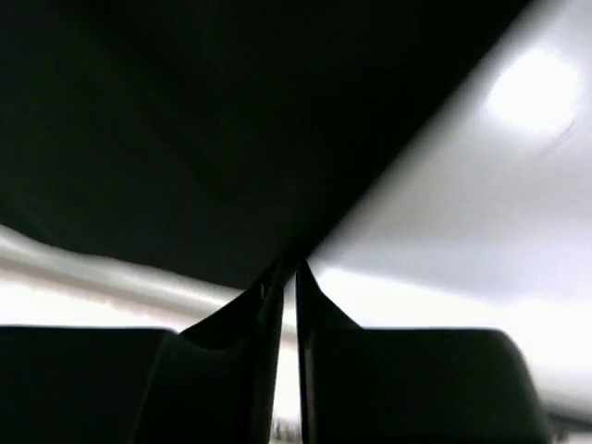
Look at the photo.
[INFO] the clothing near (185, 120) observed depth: 12 cm
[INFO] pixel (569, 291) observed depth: 16 cm
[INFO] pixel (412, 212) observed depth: 13 cm
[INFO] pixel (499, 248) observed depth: 14 cm
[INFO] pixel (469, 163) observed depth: 11 cm
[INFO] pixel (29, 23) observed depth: 10 cm
